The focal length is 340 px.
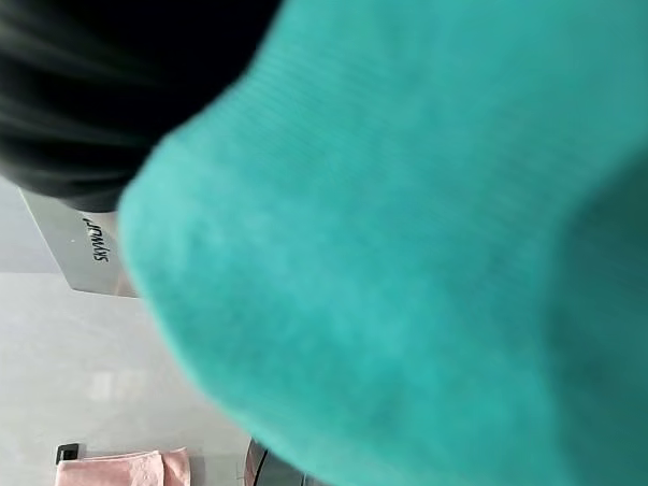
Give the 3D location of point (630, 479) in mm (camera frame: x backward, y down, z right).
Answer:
(-85, 60, 77)

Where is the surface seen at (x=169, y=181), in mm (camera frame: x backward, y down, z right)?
(-67, -12, -31)

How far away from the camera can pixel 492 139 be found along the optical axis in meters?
0.06

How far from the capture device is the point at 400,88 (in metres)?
0.06

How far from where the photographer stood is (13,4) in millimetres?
50

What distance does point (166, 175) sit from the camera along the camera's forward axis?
0.07m

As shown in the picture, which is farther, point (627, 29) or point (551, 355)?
point (551, 355)

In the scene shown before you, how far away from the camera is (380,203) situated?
0.07 meters

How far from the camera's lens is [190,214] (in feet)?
0.22

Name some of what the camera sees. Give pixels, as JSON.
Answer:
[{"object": "pink cloth", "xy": [120, 472]}]

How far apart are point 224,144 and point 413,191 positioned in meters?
0.04

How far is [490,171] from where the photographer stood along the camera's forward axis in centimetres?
6.3

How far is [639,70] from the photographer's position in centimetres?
5.6

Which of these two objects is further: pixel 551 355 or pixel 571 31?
pixel 551 355
